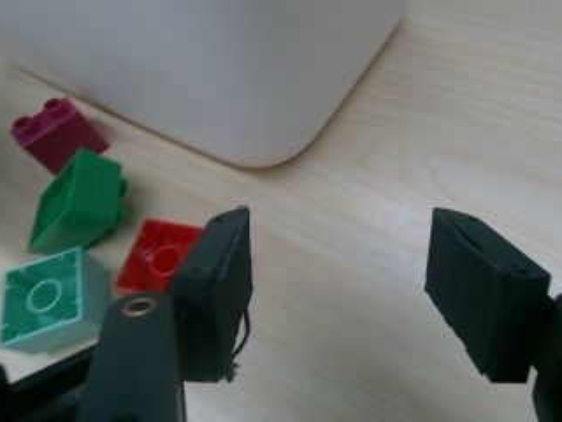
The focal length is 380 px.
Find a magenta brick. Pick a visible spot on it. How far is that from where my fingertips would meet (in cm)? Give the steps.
Where the fingertips would meet: pixel (336, 233), depth: about 11.2 cm
Magenta brick: pixel (51, 134), depth: about 18.5 cm
Forward = object depth - fingertip depth = 18.5 - 11.2 = 7.3 cm
Right of the fingertips: about -13.3 cm
Down from the fingertips: about -4.4 cm
Straight-line distance = sqrt(forward^2 + right^2 + down^2) = sqrt(7.3^2 + (-13.3)^2 + (-4.4)^2) = 15.8 cm
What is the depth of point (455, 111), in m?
0.203
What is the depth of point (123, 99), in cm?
19.0
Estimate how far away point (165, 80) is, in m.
0.150
